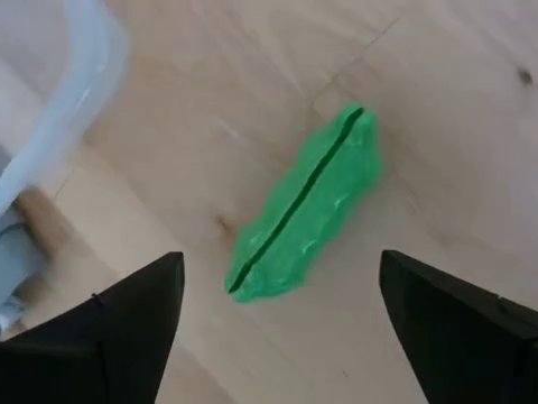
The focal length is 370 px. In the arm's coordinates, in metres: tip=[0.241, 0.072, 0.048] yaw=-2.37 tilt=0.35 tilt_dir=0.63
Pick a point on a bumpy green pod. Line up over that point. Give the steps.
Bumpy green pod: at (306, 208)
Where the gripper would land: (302, 229)
Error right in the picture: about 0.001 m
Error up in the picture: about 0.009 m
Picture right, in the arm's axes = (cos(yaw), sin(yaw)) = (cos(-2.37), sin(-2.37)) = (-0.717, -0.697)
Picture up, in the arm's axes = (-sin(yaw), cos(yaw)) = (0.697, -0.717)
Move = error right * picture right + error up * picture up = 0.001 * (-0.717, -0.697) + 0.009 * (0.697, -0.717) = (0.006, -0.007) m
Goal = tip + move = (0.241, 0.072) + (0.006, -0.007) = (0.247, 0.065) m
Length of the move = sqrt(0.006^2 + (-0.007)^2) = 0.009 m
Lined up before moving (within 0.02 m)? 0.009 < 0.02, so yes
